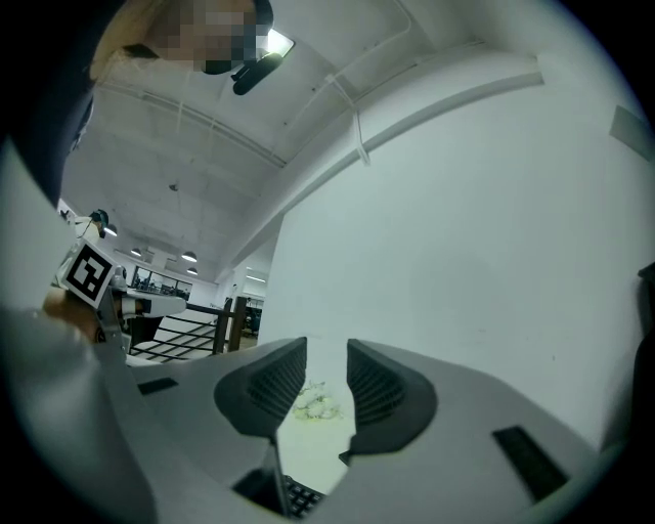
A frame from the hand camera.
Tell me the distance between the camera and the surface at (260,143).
around 2.05 metres

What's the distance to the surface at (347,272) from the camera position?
around 0.69 metres

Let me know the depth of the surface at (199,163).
around 2.40 metres

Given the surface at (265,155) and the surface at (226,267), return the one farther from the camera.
the surface at (226,267)

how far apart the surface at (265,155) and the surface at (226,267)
around 3.75 metres

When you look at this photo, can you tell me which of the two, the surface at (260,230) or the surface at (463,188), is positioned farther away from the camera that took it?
the surface at (260,230)

